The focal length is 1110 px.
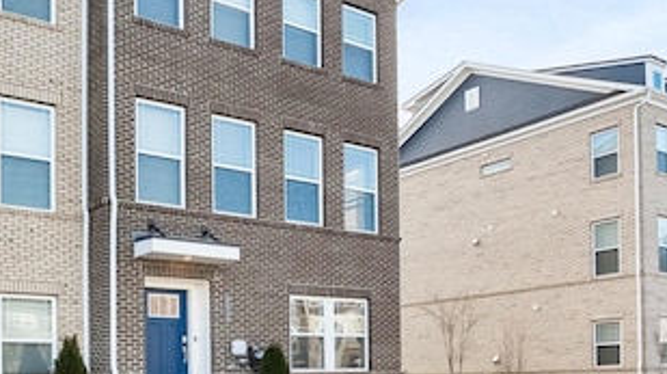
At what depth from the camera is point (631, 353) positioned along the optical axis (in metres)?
31.8

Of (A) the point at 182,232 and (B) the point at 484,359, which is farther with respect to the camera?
(B) the point at 484,359

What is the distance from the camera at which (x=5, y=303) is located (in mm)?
17178

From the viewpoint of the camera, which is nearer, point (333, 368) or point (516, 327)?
point (333, 368)

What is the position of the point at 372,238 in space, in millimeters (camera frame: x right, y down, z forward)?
(786, 1042, 22634)

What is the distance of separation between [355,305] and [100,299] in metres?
5.97

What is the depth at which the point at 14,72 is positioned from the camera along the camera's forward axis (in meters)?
17.5

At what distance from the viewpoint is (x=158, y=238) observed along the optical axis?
1789 cm

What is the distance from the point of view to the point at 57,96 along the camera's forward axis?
1805cm

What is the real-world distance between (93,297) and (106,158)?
2.25m

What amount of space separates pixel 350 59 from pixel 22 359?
918 cm

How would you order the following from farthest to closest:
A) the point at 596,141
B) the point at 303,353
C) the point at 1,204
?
the point at 596,141 → the point at 303,353 → the point at 1,204

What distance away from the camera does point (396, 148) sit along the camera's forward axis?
76.9 ft

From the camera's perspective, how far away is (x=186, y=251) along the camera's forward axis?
59.9ft

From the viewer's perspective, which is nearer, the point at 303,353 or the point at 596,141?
the point at 303,353

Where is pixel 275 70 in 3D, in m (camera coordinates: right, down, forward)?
(-1.10, -2.21, 20.95)

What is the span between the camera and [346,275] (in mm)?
21932

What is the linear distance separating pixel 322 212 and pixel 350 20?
13.6 feet

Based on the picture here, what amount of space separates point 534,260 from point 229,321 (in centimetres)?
1763

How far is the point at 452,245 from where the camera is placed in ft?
125

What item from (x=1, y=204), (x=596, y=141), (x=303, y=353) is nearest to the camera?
(x=1, y=204)

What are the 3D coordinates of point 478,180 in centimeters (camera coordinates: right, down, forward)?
(484, -23, 3737)

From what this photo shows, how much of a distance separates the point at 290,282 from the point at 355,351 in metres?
2.38
